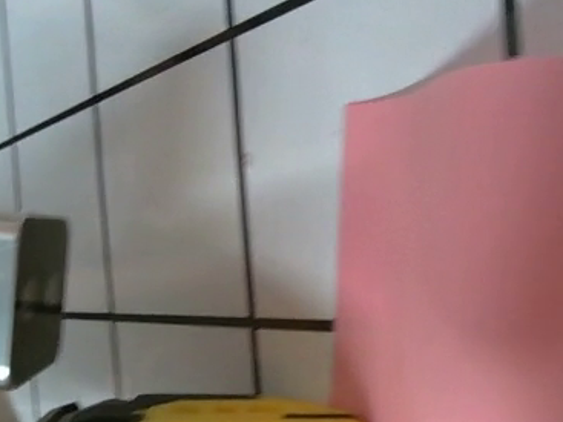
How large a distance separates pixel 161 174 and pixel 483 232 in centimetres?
14.4

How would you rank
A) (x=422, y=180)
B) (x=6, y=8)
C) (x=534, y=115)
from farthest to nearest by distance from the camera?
(x=6, y=8) → (x=422, y=180) → (x=534, y=115)

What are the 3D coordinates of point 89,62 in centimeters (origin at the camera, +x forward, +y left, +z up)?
(29.1, 8.8, 6.8)

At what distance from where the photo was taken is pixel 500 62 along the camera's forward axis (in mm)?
138

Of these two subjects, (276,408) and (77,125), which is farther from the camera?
(77,125)

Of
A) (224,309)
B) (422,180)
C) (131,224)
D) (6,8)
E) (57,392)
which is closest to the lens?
(422,180)

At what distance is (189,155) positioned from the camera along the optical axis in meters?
0.235

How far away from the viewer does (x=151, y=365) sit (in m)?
0.257

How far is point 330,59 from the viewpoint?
0.183 metres

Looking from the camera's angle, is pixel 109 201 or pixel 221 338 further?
pixel 109 201

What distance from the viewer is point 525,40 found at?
14.0 centimetres

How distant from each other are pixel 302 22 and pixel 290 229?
2.49 inches

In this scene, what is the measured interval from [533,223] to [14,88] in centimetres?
31.2

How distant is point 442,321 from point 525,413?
30 millimetres

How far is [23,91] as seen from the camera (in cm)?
34.8

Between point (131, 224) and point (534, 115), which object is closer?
point (534, 115)

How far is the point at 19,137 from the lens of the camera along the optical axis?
35.5 centimetres

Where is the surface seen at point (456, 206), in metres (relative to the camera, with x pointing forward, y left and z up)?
(0.149, -0.043, 0.001)

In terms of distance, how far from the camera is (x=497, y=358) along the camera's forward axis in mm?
142

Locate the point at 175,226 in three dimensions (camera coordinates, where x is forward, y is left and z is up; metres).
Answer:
(0.242, 0.042, -0.006)

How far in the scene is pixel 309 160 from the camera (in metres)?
0.189

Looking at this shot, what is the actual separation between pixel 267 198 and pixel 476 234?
78mm
